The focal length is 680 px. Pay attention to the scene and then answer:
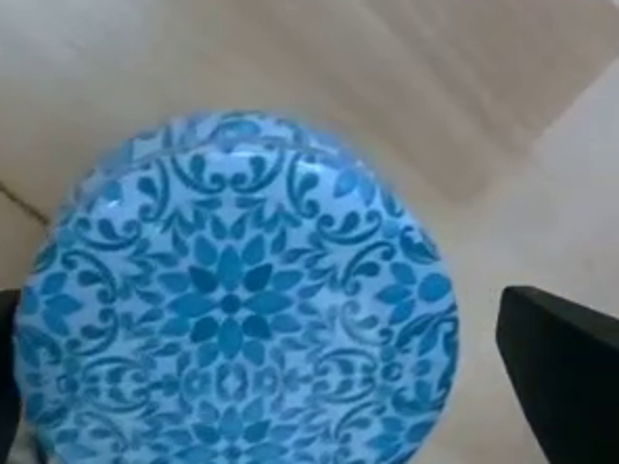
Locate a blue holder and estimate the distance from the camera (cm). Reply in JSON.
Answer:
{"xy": [237, 322], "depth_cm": 8.6}

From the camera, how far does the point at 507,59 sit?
0.397 ft

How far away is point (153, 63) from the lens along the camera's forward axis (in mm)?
112

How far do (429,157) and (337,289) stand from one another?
47 mm

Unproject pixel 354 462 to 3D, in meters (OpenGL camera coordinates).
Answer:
(0.006, -0.032, -0.096)

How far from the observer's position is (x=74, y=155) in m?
0.115

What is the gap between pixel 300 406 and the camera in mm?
92

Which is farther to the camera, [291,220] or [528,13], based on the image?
[528,13]

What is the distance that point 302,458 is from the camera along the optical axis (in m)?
0.095

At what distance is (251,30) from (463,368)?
0.080 m

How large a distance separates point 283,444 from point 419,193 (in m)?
0.055

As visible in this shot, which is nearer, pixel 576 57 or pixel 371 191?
pixel 371 191

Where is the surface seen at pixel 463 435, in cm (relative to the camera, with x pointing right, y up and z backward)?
(3.2, -4.3, -15.0)

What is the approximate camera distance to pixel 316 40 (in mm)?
115

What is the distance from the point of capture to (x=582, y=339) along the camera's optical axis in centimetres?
9.5

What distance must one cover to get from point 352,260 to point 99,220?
0.031m

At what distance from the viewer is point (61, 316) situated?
0.083 meters

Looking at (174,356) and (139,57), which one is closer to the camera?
(174,356)
